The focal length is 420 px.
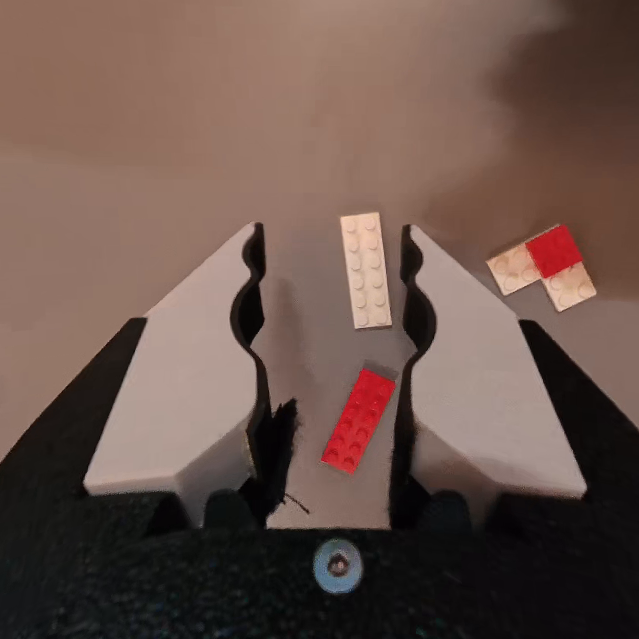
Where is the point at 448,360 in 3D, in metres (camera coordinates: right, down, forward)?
(0.025, 0.007, 0.083)

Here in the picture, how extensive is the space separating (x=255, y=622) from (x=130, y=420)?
0.038m

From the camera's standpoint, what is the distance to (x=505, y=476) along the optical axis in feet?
0.215

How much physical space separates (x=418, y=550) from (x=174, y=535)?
3.0 centimetres

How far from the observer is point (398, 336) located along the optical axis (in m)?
0.186

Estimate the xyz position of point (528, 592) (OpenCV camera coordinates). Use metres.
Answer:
(0.024, 0.030, 0.051)

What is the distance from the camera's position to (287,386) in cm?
19.9

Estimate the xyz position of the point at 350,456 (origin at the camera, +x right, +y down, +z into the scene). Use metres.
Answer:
(0.015, 0.061, 0.202)

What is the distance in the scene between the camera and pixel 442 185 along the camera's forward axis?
0.544 ft

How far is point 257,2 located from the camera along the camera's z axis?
15.5cm

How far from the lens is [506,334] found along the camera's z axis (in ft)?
0.292

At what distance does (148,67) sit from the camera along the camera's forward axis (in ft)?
0.550

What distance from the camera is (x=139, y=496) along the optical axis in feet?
0.213

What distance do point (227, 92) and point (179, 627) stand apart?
174 mm

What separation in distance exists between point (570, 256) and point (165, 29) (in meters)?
0.186

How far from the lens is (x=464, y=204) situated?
0.167 meters
